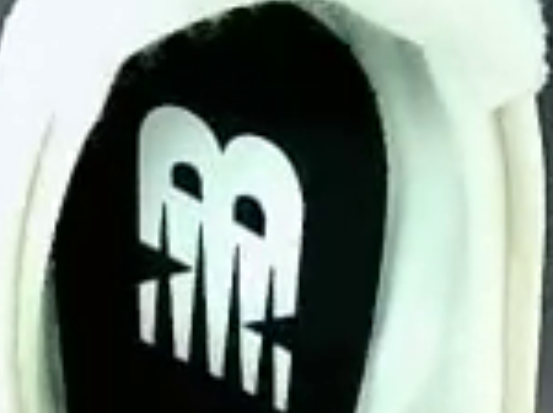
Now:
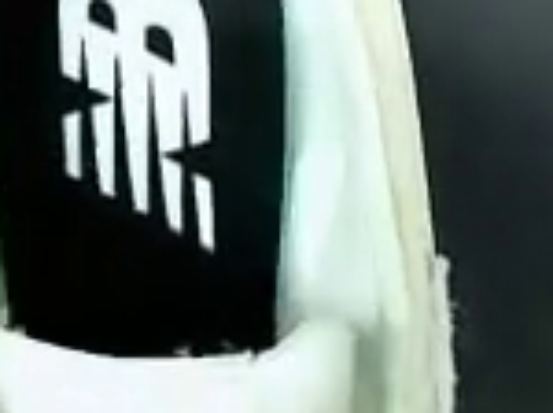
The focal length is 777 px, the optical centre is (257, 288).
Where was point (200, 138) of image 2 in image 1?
[285, 312]
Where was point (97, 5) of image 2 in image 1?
[182, 169]
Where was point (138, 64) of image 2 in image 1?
[224, 235]
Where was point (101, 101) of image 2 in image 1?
[181, 271]
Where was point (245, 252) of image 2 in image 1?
out of view
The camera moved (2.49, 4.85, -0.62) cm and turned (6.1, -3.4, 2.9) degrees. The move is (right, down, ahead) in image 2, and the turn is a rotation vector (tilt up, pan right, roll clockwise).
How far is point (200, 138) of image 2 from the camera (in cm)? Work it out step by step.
Same point in image 1: (285, 312)
Lens distortion: small
With the camera's turn undone = (285, 312) rotated by (-6.1, 3.4, -2.9) degrees = (335, 393)
Shift in y = 393 - 138 = 255 px
Pixels from centre = 393 - 288 = 105 px
Depth = (focal length * move down - pixels from centre * move ahead) / shift = (777 * 4.85 - 105 * (-0.62)) / 255 = (3768.45 - (-65.1)) / 255 = 3833.55 / 255 = 15.0 cm
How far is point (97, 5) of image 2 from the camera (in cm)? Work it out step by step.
Same point in image 1: (182, 169)
Lens distortion: too large to triangulate
Depth by eye ~ 14.0 cm
